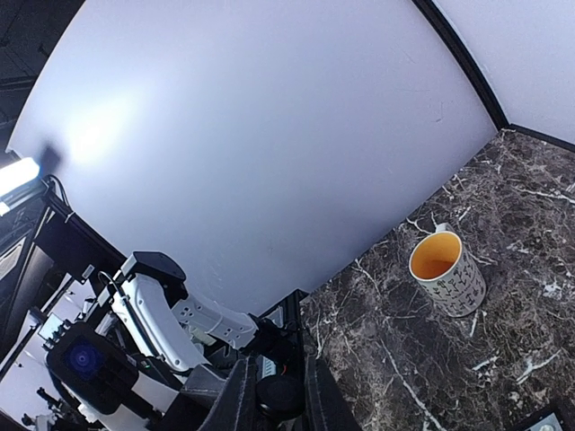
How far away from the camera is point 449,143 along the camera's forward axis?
0.681m

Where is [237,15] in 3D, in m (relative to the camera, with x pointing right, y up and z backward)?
(-0.089, 0.427, -0.557)

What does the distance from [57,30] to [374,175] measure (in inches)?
77.74

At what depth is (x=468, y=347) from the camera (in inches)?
14.46

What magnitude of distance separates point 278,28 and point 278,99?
15.9 cm

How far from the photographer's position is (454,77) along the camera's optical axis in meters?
0.614

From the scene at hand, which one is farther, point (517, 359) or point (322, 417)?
point (517, 359)

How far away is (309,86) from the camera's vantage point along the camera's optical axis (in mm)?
628

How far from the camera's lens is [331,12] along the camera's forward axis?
1.831 ft

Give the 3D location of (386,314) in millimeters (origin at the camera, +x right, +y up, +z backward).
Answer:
(205, -188, -544)

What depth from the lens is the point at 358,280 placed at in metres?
0.683

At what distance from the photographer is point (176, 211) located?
29.24 inches

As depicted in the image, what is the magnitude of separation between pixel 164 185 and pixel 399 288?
579mm

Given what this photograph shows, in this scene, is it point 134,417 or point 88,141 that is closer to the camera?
point 134,417

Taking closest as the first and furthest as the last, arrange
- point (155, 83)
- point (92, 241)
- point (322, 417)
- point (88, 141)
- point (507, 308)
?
point (322, 417)
point (507, 308)
point (155, 83)
point (88, 141)
point (92, 241)

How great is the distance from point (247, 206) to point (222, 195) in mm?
66

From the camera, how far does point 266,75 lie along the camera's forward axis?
61.6cm
